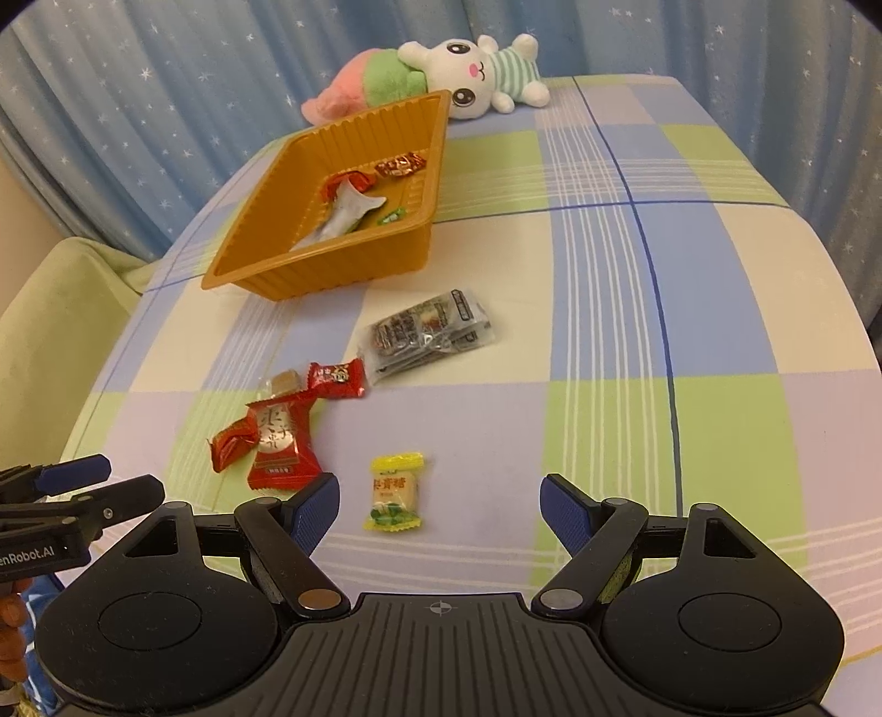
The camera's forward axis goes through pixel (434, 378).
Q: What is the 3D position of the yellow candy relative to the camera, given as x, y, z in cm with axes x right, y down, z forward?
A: (-2.4, 5.8, 21.3)
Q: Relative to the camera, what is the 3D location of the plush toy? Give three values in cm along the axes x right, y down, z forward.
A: (0.3, -39.4, 41.9)
